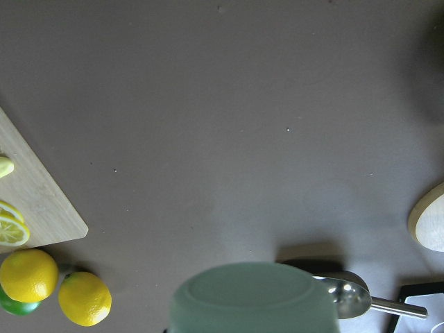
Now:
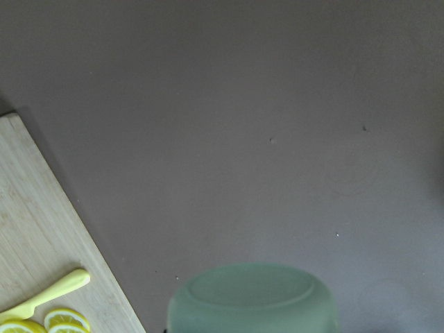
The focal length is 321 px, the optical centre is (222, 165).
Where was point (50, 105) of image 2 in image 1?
out of view
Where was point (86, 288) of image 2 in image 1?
[12, 177]
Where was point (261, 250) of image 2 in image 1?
[206, 144]
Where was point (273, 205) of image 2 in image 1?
[220, 91]
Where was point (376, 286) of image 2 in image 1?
[323, 186]
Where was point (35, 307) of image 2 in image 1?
out of view
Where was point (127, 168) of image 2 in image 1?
[41, 33]
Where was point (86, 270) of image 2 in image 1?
[8, 158]
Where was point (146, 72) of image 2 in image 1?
out of view
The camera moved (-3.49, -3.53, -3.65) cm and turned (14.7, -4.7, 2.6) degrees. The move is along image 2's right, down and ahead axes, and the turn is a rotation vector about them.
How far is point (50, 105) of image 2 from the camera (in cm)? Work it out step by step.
Match in image 1: out of view, so can't triangulate
Estimated depth ≈ 32.3 cm
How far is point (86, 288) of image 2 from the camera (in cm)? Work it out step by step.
Match in image 1: (12, 177)
Lens distortion: small
With the camera's turn undone = (12, 177) rotated by (-14.7, 4.7, -2.6) degrees = (42, 269)
Disparity in x = 42 - 86 = -44 px
Pixels from centre = 42 - 222 = -180 px
Depth = (focal length × move right - pixels from centre × move ahead) / disparity = (321 × (-3.49) - (-180) × (-3.65)) / (-44) = (-1120.29 - 657) / (-44) = -1777.29 / (-44) = 40.4 cm
